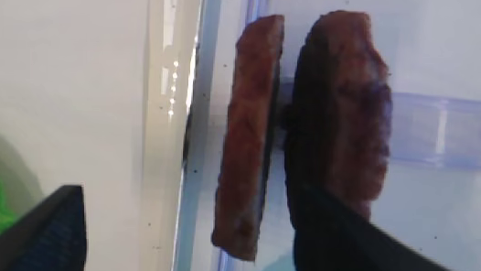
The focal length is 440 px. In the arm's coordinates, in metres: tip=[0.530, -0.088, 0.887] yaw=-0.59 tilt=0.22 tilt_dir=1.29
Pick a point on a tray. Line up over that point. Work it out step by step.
Tray: pixel (170, 100)
Going straight down, the gripper lands at: (202, 139)
Offset right in the picture ~ -0.016 m
Offset up in the picture ~ 0.019 m
Picture right, in the arm's axes = (cos(yaw), sin(yaw)) = (cos(-0.59), sin(-0.59)) = (0.831, -0.556)
Picture up, in the arm's axes = (-sin(yaw), cos(yaw)) = (0.556, 0.831)
Move = offset right * picture right + offset up * picture up = -0.016 * (0.831, -0.556) + 0.019 * (0.556, 0.831) = (-0.003, 0.025) m
New position = tip + move = (0.530, -0.088) + (-0.003, 0.025) = (0.527, -0.063) m
Length of the move = sqrt((-0.003)**2 + 0.025**2) = 0.025 m
Lined up to begin with (within 0.02 m)? 0.025 >= 0.02, so no
